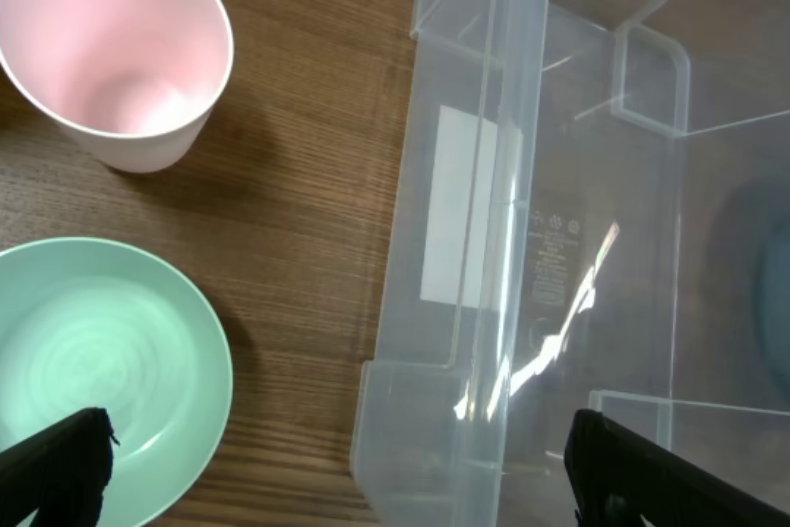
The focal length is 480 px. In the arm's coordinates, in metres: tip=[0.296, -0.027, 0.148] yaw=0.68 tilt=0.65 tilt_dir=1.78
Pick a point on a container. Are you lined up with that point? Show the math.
Container: pixel (599, 268)
Spot straight below the gripper: (240, 361)
Gap right in the image ≈ 0.247 m
Gap up in the image ≈ 0.059 m
Image right, in the arm's axes = (cos(yaw), sin(yaw)) = (cos(0.68), sin(0.68)) = (0.778, 0.629)
Image up, in the arm's axes = (-sin(yaw), cos(yaw)) = (-0.629, 0.778)
Move = gap right * image right + gap up * image up = 0.247 * (0.778, 0.629) + 0.059 * (-0.629, 0.778) = (0.155, 0.201) m
Goal = tip + move = (0.296, -0.027) + (0.155, 0.201) = (0.451, 0.174) m
Distance to move = sqrt(0.155^2 + 0.201^2) = 0.254 m
Lined up (within 0.02 m)? 0.254 >= 0.02, so no
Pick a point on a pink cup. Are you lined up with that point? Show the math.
Pink cup: pixel (117, 63)
Spot straight below the gripper: (240, 361)
Gap right in the image ≈ -0.065 m
Gap up in the image ≈ 0.144 m
Image right, in the arm's axes = (cos(yaw), sin(yaw)) = (cos(0.68), sin(0.68)) = (0.778, 0.629)
Image up, in the arm's axes = (-sin(yaw), cos(yaw)) = (-0.629, 0.778)
Move = gap right * image right + gap up * image up = -0.065 * (0.778, 0.629) + 0.144 * (-0.629, 0.778) = (-0.141, 0.071) m
Goal = tip + move = (0.296, -0.027) + (-0.141, 0.071) = (0.155, 0.044) m
Distance to move = sqrt((-0.141)^2 + 0.071^2) = 0.158 m
Lined up (within 0.02 m)? 0.158 >= 0.02, so no
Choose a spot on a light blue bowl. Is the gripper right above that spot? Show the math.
Light blue bowl: pixel (72, 327)
Spot straight below the gripper: (240, 361)
Gap right in the image ≈ -0.079 m
Gap up in the image ≈ 0.017 m
Image right, in the arm's axes = (cos(yaw), sin(yaw)) = (cos(0.68), sin(0.68)) = (0.778, 0.629)
Image up, in the arm's axes = (-sin(yaw), cos(yaw)) = (-0.629, 0.778)
Move = gap right * image right + gap up * image up = -0.079 * (0.778, 0.629) + 0.017 * (-0.629, 0.778) = (-0.072, -0.036) m
Goal = tip + move = (0.296, -0.027) + (-0.072, -0.036) = (0.224, -0.063) m
Distance to move = sqrt((-0.072)^2 + (-0.036)^2) = 0.080 m
Lined up (within 0.02 m)? 0.080 >= 0.02, so no
